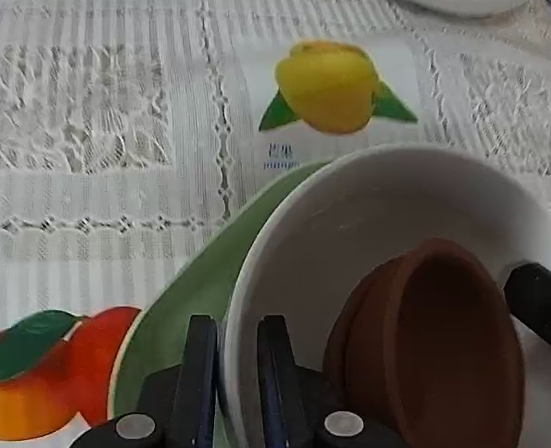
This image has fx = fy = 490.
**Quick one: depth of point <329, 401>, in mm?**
88 mm

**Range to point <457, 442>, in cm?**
11.6 cm

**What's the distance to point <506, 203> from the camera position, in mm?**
137 mm

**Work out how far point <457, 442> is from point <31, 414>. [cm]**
13.4 cm

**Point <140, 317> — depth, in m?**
0.126 m

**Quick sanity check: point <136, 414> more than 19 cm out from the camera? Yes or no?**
no

